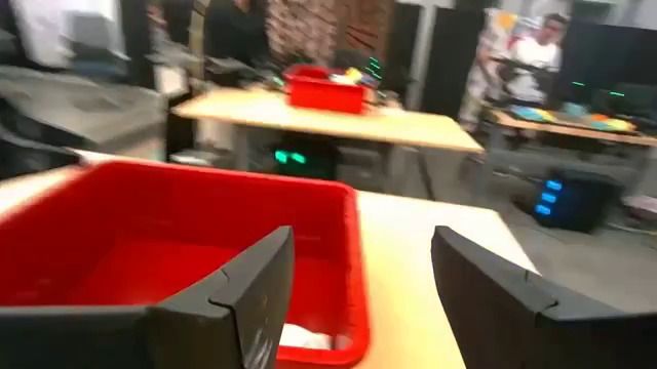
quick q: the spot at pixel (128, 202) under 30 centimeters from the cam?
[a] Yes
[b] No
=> b
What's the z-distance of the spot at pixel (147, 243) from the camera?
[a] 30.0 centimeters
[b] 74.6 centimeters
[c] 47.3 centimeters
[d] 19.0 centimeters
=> b
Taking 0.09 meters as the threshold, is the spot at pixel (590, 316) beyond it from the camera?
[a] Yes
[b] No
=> b
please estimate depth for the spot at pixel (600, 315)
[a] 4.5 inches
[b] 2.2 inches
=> b
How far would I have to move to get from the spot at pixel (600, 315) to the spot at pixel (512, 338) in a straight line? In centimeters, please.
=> 1.6 centimeters
